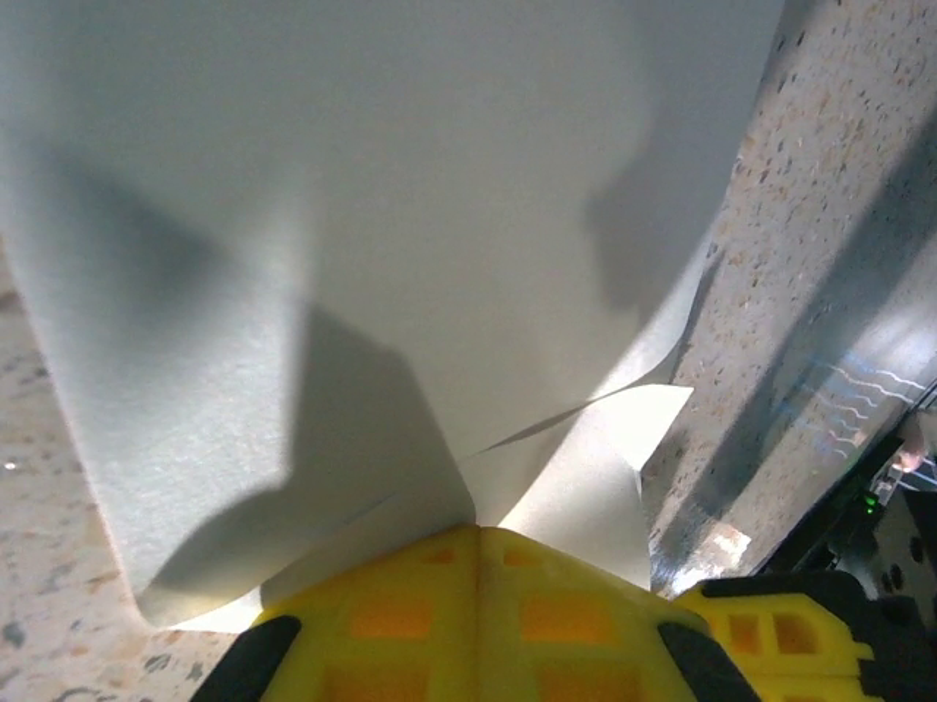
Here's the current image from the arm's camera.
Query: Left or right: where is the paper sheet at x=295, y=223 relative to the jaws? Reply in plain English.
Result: Left, as far as I can tell.
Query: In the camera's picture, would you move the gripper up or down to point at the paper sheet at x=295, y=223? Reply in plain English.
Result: Nudge it up.
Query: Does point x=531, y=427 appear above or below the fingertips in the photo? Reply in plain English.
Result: In the photo, point x=531, y=427 is above the fingertips.
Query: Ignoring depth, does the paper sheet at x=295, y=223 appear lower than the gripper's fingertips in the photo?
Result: No.
